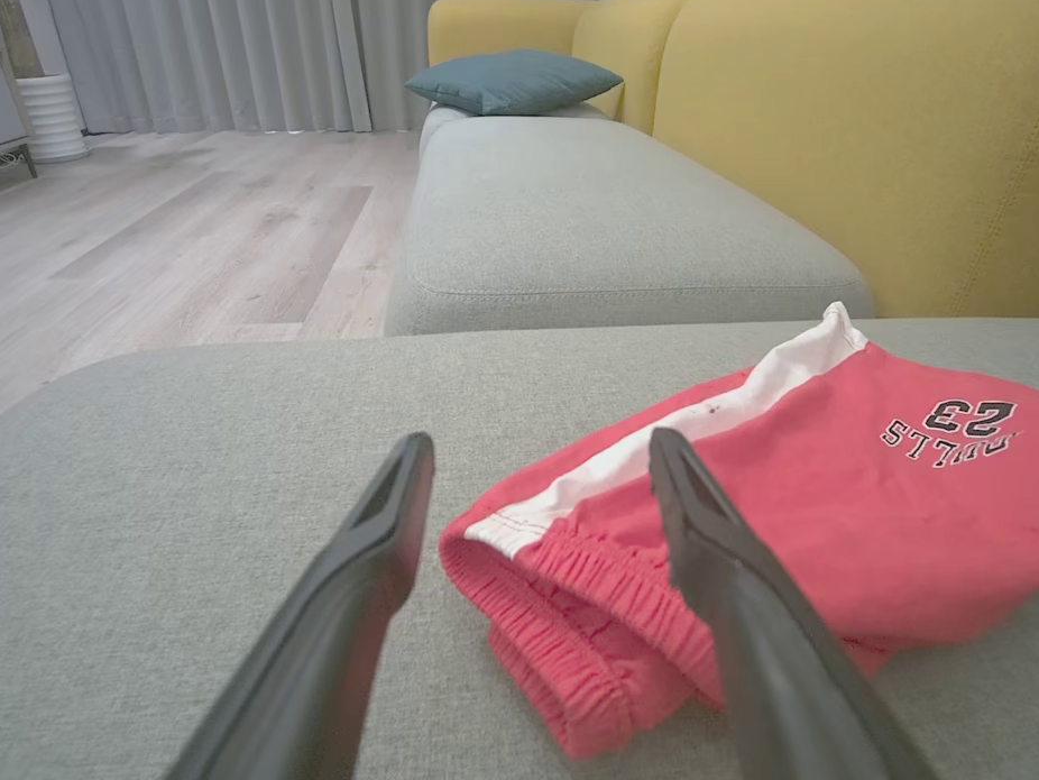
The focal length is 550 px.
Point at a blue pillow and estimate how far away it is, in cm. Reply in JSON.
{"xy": [521, 82], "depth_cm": 148.7}
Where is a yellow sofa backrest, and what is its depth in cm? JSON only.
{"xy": [990, 121], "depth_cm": 52.1}
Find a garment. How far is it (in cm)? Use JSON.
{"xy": [925, 484], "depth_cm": 23.4}
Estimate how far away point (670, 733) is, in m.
0.17
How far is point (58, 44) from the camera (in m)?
2.86
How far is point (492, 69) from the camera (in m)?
1.56
